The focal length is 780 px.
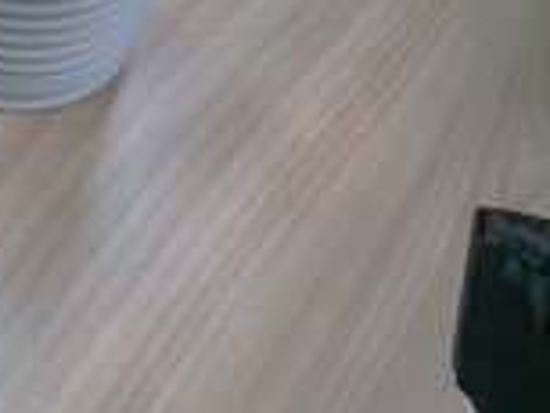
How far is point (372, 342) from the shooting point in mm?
207

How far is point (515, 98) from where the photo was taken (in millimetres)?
269

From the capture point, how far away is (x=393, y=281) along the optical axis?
0.219 meters

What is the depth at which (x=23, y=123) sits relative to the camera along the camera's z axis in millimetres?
201

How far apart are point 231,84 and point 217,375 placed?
8.8 cm

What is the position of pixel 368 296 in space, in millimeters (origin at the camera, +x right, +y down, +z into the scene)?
(24, 24, 214)

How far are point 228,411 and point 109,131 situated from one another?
3.18 inches

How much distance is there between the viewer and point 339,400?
0.644ft

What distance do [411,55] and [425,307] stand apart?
86mm

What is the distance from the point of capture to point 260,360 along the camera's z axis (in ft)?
0.635

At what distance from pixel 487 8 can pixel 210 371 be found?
0.168 meters

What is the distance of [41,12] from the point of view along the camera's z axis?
173mm

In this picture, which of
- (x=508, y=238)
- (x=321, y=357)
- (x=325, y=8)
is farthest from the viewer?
(x=325, y=8)

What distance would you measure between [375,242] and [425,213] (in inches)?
0.79

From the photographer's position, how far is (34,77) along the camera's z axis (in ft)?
0.632

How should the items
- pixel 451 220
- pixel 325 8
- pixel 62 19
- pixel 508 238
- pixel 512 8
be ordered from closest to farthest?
pixel 508 238, pixel 62 19, pixel 451 220, pixel 325 8, pixel 512 8

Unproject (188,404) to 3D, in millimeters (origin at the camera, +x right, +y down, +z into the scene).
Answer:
(-21, 47, 182)

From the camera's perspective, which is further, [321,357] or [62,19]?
[321,357]

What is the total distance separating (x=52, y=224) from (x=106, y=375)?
0.041 m

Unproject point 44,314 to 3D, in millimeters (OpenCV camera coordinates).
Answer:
(-55, 26, 179)

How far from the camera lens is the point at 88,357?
17.8cm

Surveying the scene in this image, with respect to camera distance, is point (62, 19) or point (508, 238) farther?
point (62, 19)
